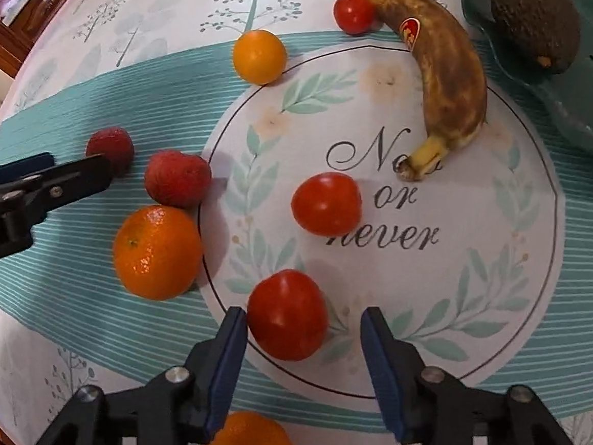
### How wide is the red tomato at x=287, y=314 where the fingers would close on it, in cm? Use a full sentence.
Measured across, the red tomato at x=287, y=314 comes to 3.2cm.

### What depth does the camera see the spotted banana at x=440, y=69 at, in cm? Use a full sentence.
Looking through the camera, the spotted banana at x=440, y=69 is about 12.5cm away.

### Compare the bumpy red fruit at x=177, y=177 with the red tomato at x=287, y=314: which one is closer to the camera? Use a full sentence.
Of the red tomato at x=287, y=314 and the bumpy red fruit at x=177, y=177, the one nearer the lens is the red tomato.

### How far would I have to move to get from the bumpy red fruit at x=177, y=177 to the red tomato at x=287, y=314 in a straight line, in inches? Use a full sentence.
Taking depth into account, the bumpy red fruit at x=177, y=177 and the red tomato at x=287, y=314 are 3.2in apart.

